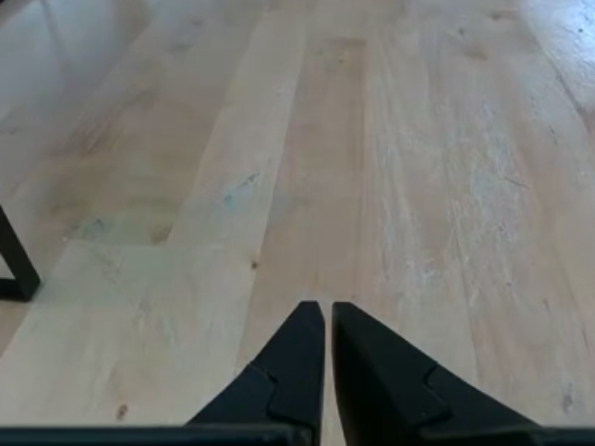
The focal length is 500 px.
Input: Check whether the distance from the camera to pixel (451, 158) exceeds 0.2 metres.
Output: yes
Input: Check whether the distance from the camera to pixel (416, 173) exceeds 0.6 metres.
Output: no
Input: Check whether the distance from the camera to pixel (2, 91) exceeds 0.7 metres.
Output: no
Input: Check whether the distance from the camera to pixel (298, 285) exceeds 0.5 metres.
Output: no
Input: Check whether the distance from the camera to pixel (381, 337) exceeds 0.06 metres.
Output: yes
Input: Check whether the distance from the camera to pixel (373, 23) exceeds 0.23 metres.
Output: yes
